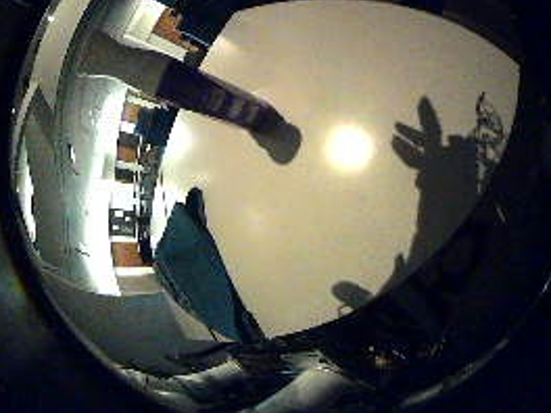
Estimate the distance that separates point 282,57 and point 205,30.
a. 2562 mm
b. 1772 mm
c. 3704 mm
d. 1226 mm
a

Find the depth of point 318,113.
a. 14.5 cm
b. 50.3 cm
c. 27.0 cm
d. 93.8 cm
a

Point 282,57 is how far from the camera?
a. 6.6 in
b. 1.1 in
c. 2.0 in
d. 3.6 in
a

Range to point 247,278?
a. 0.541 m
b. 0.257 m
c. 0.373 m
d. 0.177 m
b

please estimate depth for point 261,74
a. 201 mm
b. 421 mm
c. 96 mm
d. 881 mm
a

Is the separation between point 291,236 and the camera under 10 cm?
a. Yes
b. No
b

